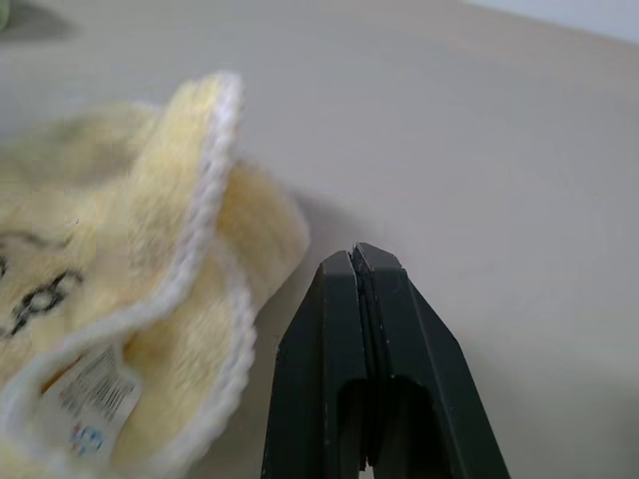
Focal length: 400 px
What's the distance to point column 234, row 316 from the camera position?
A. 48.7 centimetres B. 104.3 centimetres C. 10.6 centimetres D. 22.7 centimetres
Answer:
C.
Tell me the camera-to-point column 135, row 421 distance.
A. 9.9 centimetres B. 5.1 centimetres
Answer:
A.
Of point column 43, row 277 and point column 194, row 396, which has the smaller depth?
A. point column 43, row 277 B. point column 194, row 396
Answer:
B.
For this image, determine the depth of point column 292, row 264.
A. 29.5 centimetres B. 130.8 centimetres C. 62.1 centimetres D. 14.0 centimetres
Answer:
D.
